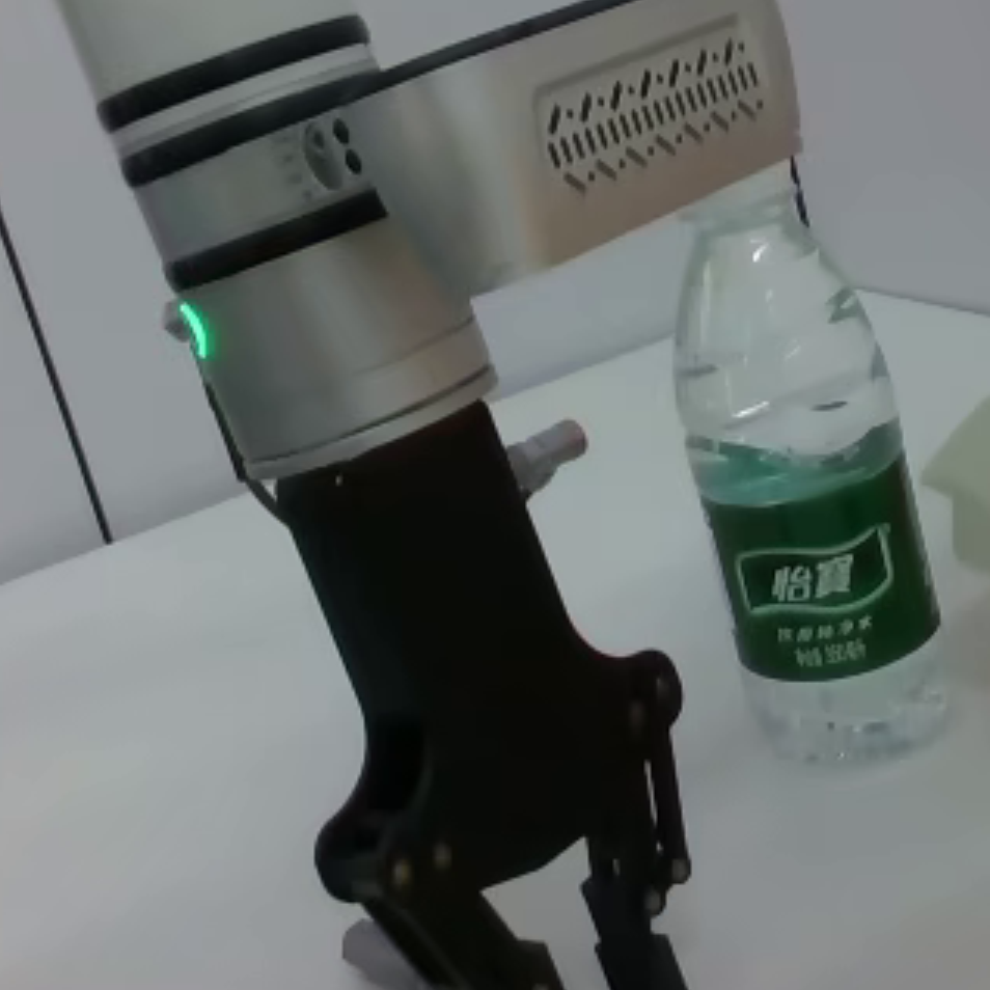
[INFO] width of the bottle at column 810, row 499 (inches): 2.2
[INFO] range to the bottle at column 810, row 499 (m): 0.499
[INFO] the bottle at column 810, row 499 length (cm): 15.7
